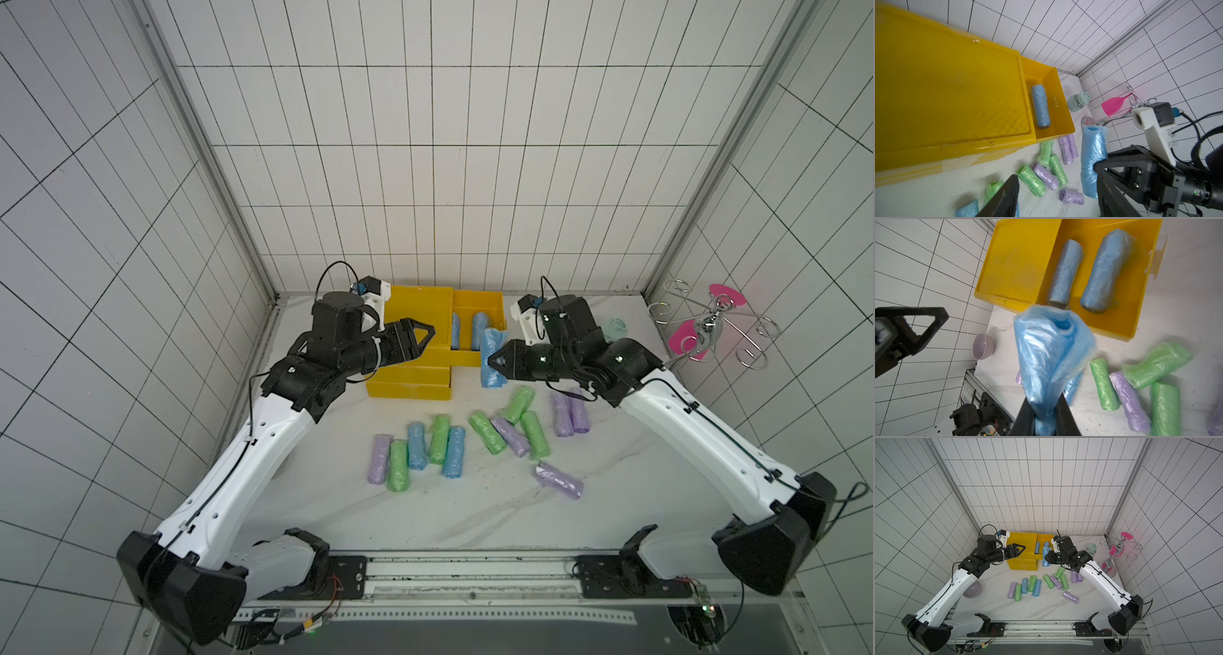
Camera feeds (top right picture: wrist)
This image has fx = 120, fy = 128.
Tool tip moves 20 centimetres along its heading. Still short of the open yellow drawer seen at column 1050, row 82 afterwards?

yep

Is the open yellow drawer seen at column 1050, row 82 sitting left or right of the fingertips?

left

